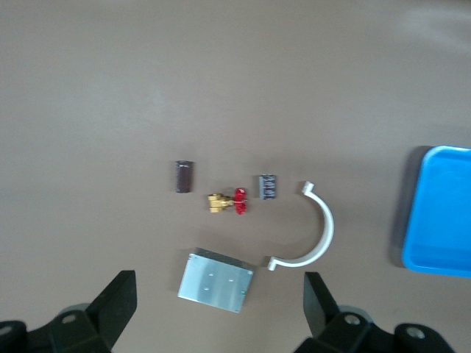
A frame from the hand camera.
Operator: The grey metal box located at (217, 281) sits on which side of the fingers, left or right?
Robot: left
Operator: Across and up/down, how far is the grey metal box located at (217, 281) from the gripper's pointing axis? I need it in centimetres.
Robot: 3.1 to the left, 17.8 down
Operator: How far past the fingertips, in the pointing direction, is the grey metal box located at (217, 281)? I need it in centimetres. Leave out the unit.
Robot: 39.5
